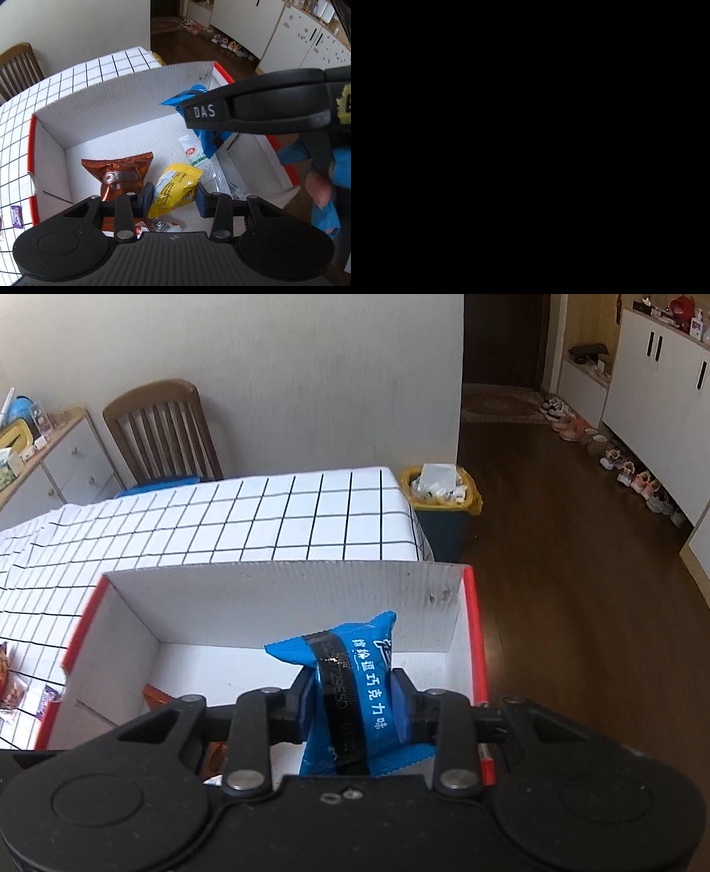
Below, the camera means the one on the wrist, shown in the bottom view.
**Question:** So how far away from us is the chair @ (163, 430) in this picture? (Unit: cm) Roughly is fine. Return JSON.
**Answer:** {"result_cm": 99}

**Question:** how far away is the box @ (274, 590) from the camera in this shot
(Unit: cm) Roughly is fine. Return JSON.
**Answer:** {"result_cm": 24}

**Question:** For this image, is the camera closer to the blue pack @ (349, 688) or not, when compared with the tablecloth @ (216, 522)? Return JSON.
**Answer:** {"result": true}

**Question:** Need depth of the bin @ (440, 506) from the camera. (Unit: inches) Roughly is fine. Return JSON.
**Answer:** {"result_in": 42}

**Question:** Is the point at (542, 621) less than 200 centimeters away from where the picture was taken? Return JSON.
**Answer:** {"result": true}

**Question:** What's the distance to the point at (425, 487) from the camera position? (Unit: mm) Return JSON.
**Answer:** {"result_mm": 1103}

